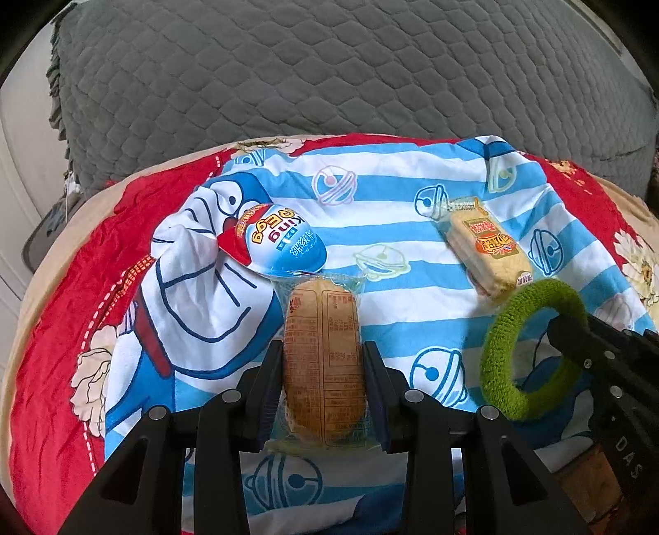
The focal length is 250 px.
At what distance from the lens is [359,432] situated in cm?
9.5

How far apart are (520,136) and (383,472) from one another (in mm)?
614

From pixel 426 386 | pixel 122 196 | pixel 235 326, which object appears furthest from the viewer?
pixel 122 196

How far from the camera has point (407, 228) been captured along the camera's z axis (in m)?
0.19

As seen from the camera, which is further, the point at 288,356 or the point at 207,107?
the point at 207,107

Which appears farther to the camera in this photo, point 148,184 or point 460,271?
point 148,184

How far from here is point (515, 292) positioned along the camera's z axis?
0.398 ft

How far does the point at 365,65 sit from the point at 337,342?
0.41 metres

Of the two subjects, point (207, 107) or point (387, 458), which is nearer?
point (387, 458)

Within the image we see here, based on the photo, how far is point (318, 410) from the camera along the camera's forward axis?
0.310 feet

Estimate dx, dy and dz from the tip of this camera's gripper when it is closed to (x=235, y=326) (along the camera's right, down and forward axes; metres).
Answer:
(-0.057, -0.007, 0.021)

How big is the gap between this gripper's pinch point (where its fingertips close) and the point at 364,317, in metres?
0.03

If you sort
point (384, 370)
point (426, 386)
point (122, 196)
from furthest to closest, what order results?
point (122, 196)
point (426, 386)
point (384, 370)

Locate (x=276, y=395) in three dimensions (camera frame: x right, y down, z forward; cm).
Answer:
(-2.0, 4.5, 9.2)

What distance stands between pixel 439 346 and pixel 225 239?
0.499 feet

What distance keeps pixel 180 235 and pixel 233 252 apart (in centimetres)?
3.8

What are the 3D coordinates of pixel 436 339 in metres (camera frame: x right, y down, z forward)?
(0.063, 0.033, 0.134)

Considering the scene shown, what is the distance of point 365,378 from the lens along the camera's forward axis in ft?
0.33

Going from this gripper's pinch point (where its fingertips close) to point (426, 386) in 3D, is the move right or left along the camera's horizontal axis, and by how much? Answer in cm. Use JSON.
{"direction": "right", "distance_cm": 5.2}

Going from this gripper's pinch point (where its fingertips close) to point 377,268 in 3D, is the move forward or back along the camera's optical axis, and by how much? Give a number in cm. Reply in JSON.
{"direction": "forward", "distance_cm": 3.9}

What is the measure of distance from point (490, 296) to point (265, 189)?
182 mm

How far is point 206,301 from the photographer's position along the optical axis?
0.499 ft

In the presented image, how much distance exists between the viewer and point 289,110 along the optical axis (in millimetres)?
339

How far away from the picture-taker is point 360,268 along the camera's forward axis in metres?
0.17

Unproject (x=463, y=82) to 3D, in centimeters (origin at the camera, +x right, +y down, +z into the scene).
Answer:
(24.4, -35.6, 30.2)

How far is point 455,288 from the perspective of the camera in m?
0.15

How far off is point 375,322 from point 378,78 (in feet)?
1.29
